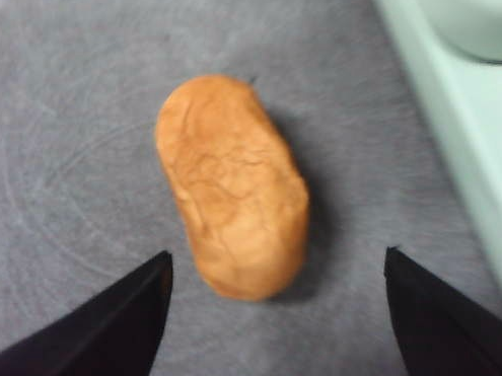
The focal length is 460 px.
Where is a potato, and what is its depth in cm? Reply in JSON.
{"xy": [231, 185], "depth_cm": 16.6}
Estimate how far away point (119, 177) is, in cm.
21.3
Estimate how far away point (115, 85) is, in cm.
22.8
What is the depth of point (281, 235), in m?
0.16
